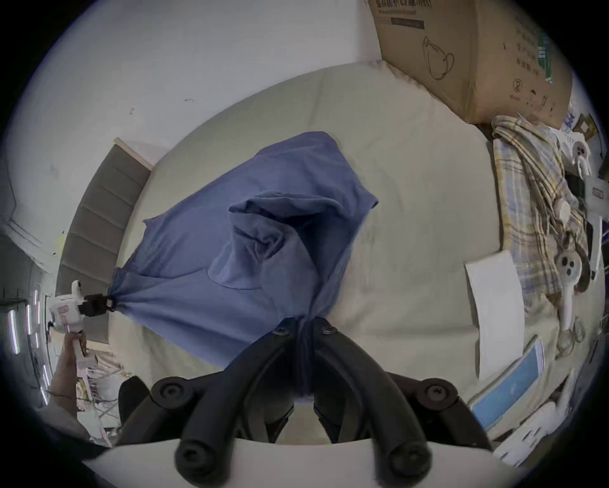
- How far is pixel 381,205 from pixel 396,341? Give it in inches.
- Around 6.9 inches, point to point.
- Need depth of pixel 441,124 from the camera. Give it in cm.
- It's roughly 24.3 centimeters from the lens.
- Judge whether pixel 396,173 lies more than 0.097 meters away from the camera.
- yep
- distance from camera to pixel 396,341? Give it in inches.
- Pixel 396,341 sits about 6.6 inches away.
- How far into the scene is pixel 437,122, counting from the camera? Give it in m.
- The camera is 0.248 meters from pixel 437,122.
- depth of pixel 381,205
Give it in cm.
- The depth is 23.0 centimeters.
